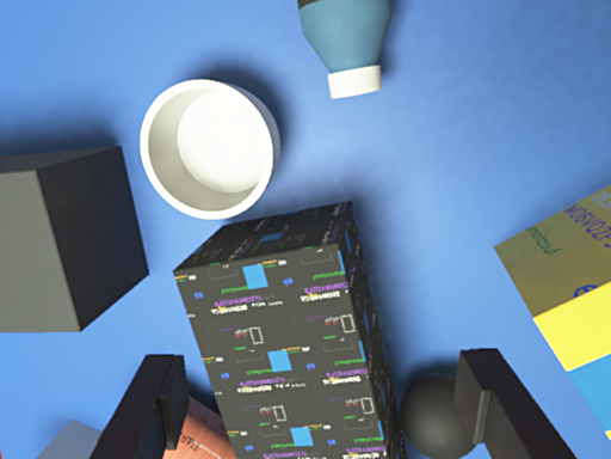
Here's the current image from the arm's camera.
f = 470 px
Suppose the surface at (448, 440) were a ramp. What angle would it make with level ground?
9 deg

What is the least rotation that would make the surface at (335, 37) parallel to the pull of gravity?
60 deg

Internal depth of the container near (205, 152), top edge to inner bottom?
36mm

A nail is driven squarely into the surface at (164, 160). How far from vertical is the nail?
85 deg

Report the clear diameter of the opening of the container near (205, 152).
75mm

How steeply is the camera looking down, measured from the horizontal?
69 deg

